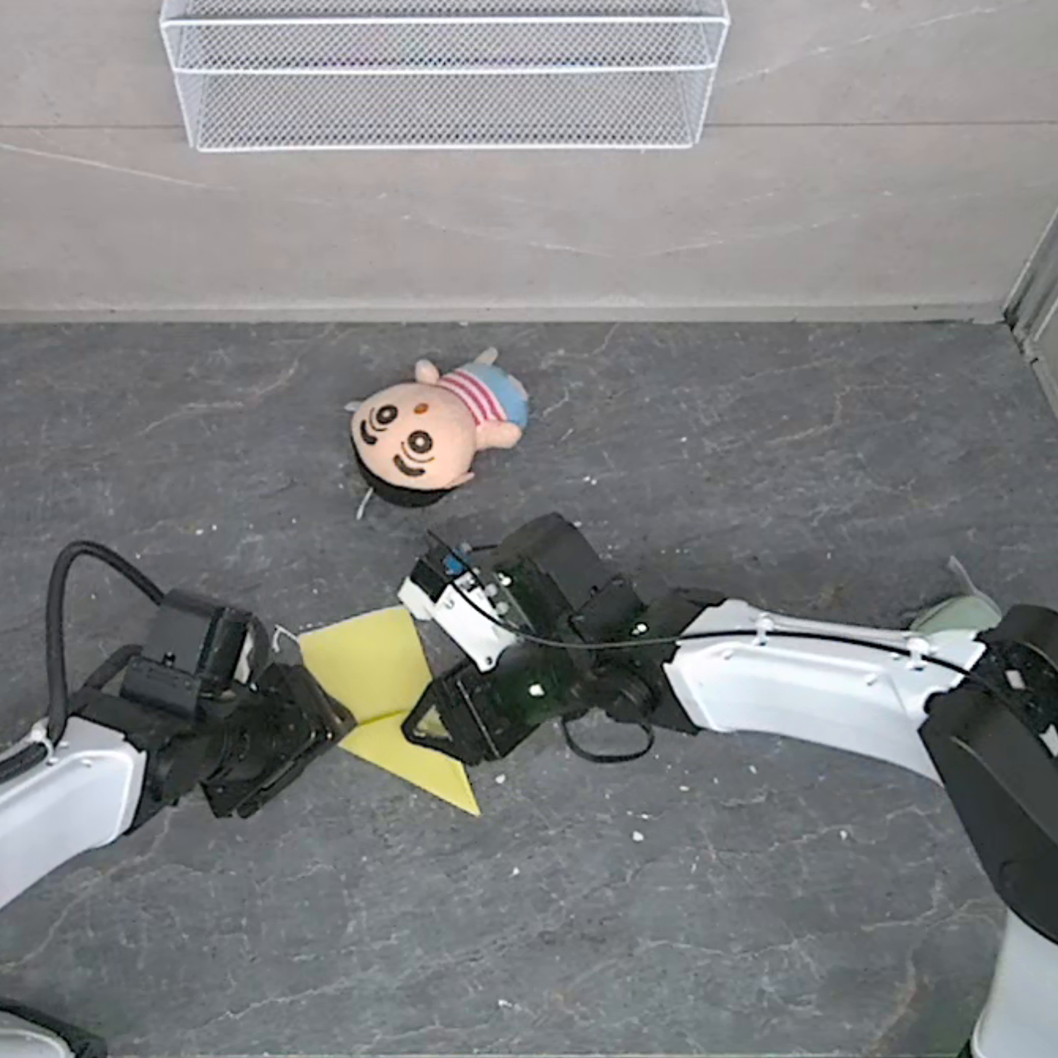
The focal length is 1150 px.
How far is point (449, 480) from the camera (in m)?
1.024
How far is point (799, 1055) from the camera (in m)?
0.786
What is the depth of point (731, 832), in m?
0.883
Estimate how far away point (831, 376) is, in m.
1.194
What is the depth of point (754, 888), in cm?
85.8
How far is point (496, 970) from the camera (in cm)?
82.1
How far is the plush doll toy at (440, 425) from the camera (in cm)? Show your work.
Edge pixels: (357, 470), (523, 380)
Actual size ≈ 18.3 cm
Size in pixels = √((523 − 357)² + (470 − 380)²) = 189 px
Depth = focal length × actual size / size in pixels = 1150 × 18.3 / 189 = 111.3 cm
